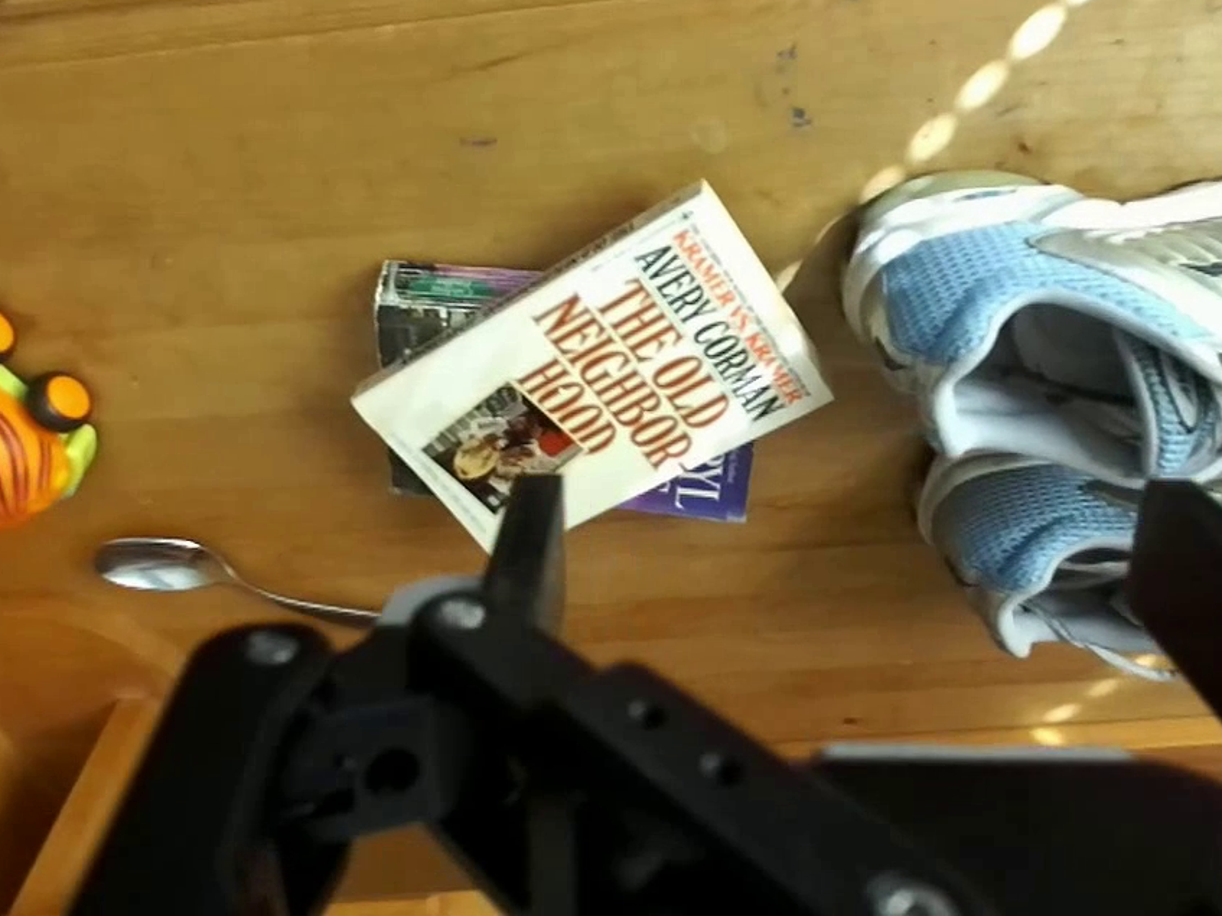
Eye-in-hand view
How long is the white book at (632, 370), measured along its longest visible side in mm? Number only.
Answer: 179
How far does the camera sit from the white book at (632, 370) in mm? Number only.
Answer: 437
